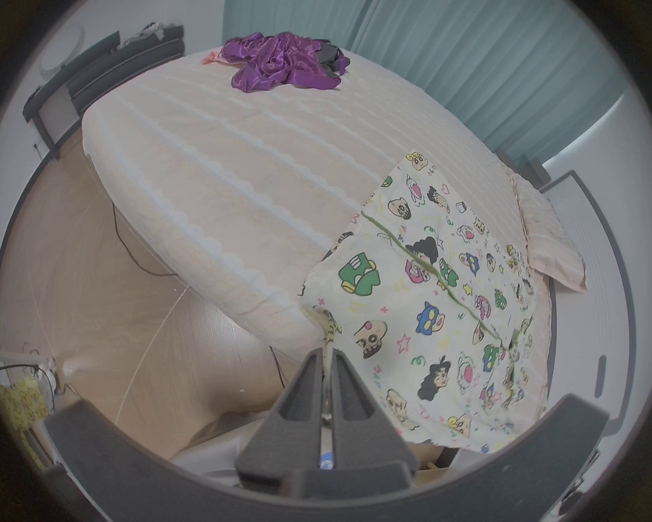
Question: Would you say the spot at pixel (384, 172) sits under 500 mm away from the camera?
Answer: Yes.

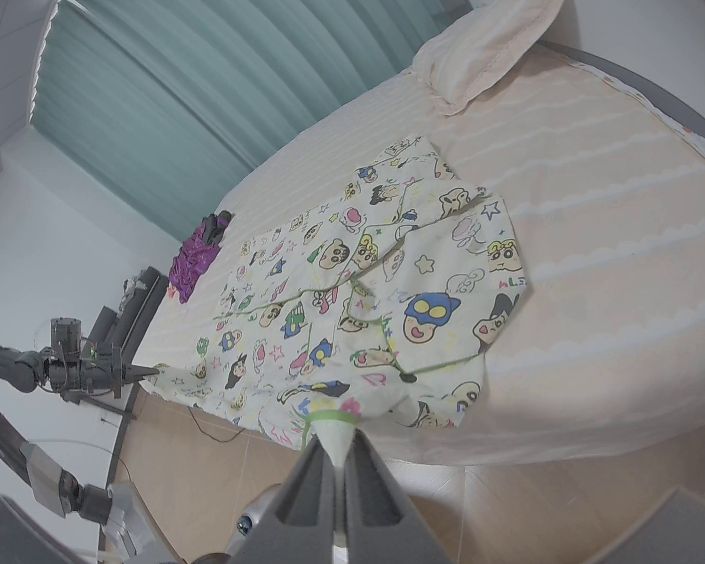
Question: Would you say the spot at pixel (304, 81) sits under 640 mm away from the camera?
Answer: No.

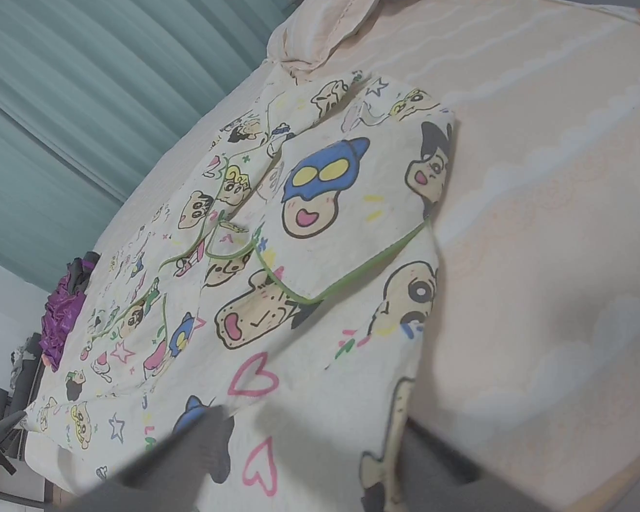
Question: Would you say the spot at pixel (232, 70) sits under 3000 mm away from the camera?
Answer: Yes.

